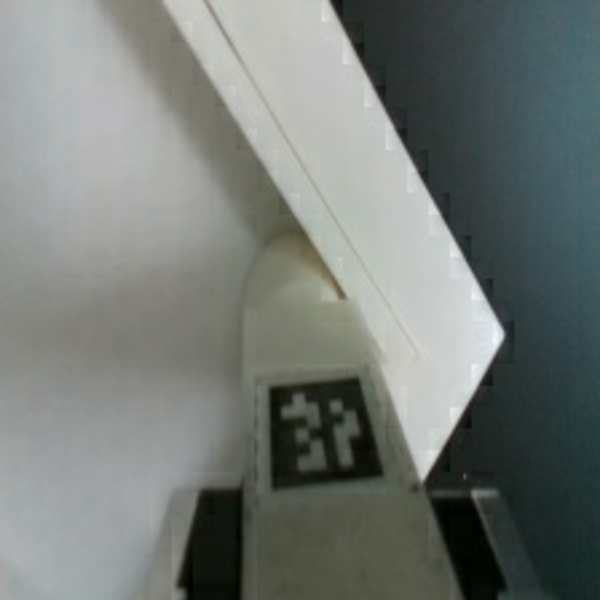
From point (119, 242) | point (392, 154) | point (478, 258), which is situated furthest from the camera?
point (478, 258)

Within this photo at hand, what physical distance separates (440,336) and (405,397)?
0.015 metres

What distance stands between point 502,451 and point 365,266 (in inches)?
3.77

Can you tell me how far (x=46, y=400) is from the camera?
14.1 cm

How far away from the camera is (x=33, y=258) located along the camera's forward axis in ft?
0.429

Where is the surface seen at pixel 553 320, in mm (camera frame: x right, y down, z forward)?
(98, 5, 167)

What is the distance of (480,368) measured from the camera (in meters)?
0.131

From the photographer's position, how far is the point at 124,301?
138 millimetres

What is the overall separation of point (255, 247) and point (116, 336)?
0.159 feet

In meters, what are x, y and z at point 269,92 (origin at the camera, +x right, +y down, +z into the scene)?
(-0.009, -0.028, 0.105)

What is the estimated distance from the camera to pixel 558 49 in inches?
5.71

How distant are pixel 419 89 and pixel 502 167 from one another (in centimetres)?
3.6

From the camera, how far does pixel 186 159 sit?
0.431 feet

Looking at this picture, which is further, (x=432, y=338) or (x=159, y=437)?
(x=159, y=437)

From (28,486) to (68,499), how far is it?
1.3 centimetres

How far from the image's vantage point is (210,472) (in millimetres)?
155

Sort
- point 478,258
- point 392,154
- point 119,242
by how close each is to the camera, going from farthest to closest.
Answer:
1. point 478,258
2. point 119,242
3. point 392,154

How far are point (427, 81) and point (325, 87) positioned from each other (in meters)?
0.050

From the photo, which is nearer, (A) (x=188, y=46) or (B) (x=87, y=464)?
(A) (x=188, y=46)

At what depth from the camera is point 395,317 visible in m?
0.123

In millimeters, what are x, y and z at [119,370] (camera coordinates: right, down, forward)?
(-62, 14, 142)

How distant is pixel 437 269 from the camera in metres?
0.122

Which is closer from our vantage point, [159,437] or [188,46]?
[188,46]
